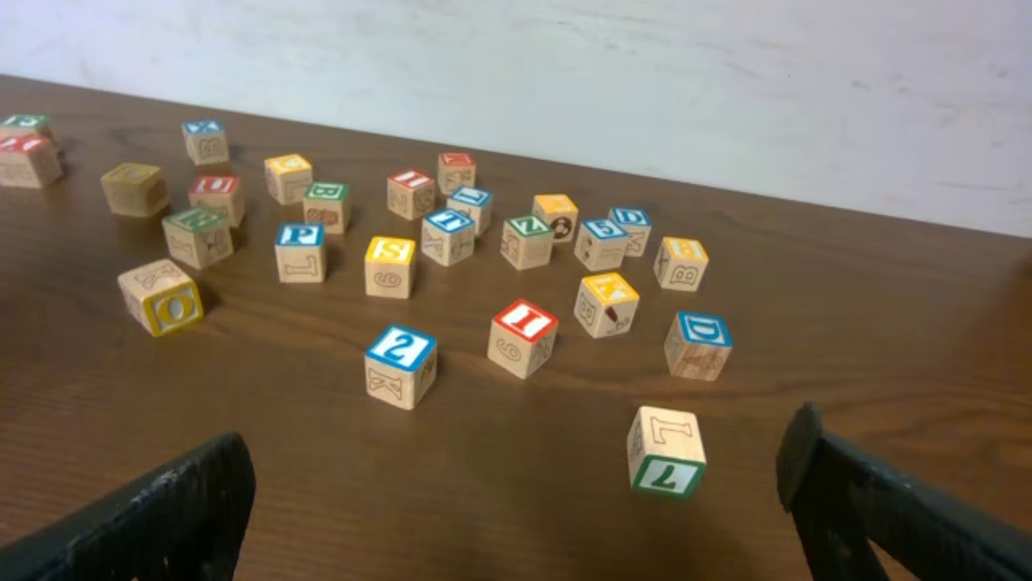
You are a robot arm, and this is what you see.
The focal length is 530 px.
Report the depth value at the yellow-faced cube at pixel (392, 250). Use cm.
35.4 centimeters.
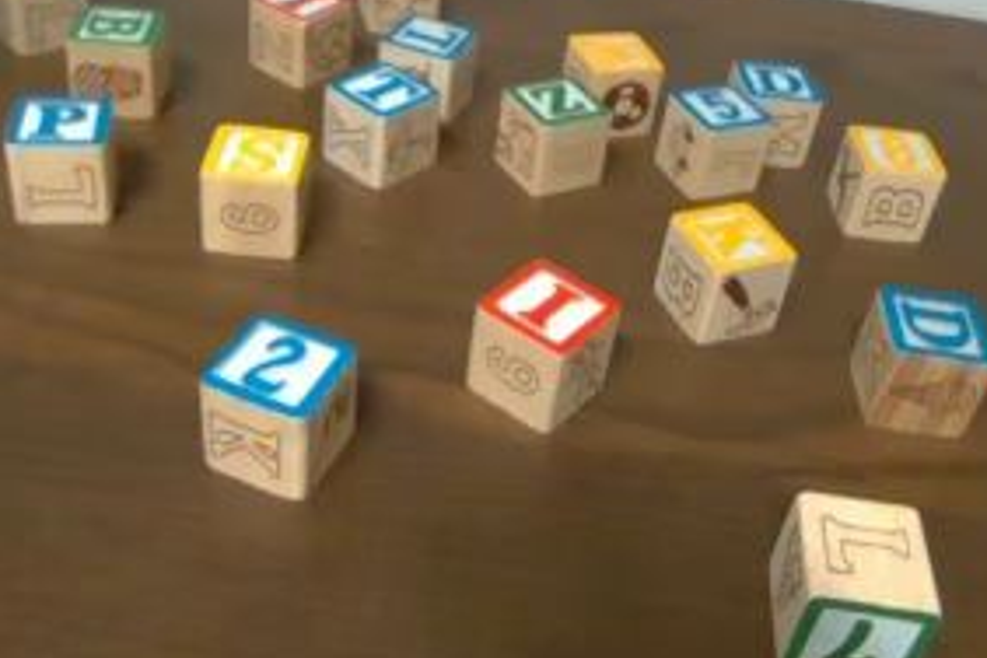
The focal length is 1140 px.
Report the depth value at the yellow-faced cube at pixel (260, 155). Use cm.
35.4 centimeters.
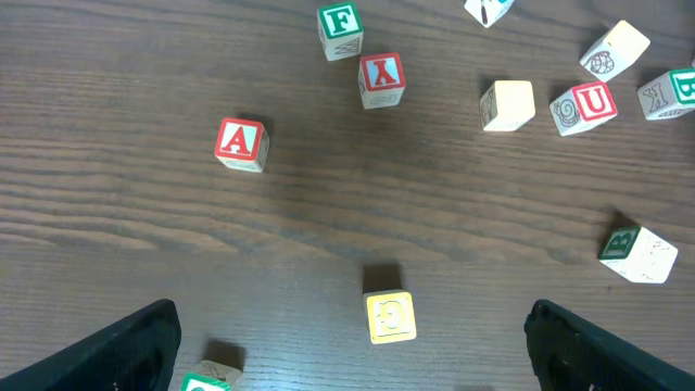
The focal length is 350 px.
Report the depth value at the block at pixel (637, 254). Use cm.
24.8 centimeters.
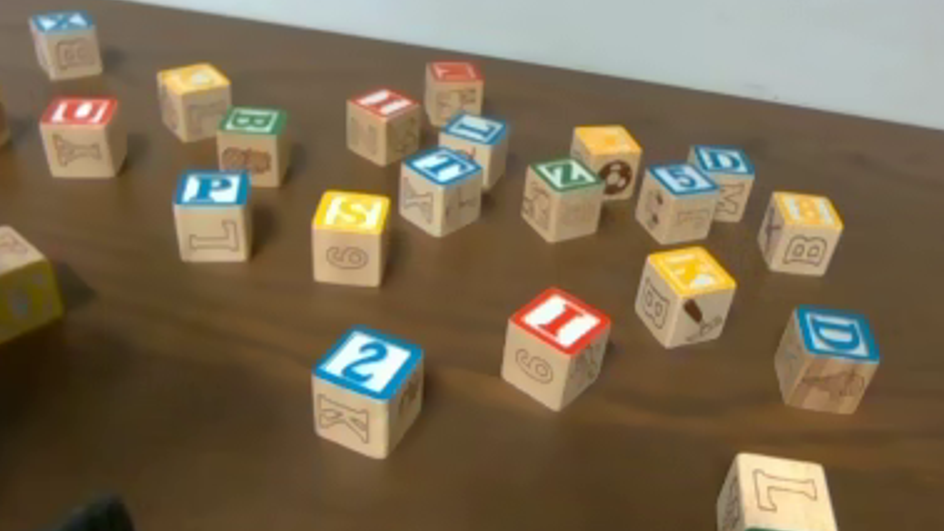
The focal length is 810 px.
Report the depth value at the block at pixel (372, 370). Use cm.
28.0 centimeters.
